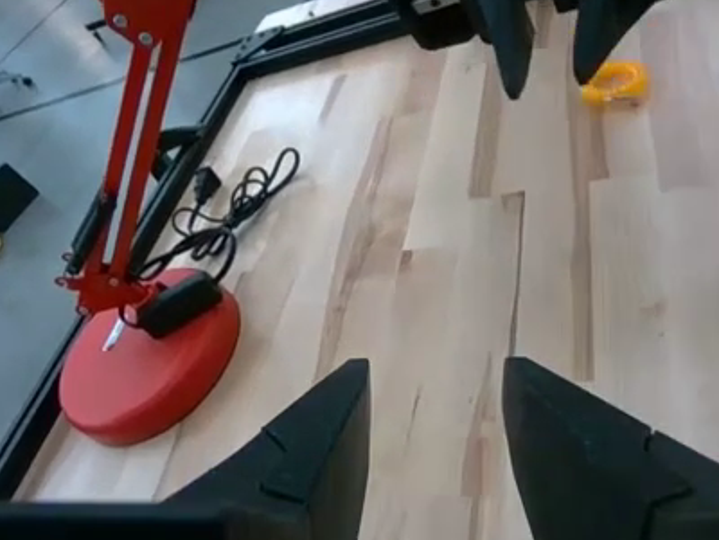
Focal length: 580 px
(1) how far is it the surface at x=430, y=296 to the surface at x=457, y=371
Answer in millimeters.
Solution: 64 mm
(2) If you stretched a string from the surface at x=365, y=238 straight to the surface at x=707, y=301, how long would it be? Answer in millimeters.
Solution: 240 mm
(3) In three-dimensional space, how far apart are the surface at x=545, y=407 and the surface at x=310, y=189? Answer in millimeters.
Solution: 463 mm
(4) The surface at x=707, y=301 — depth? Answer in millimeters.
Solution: 303 mm
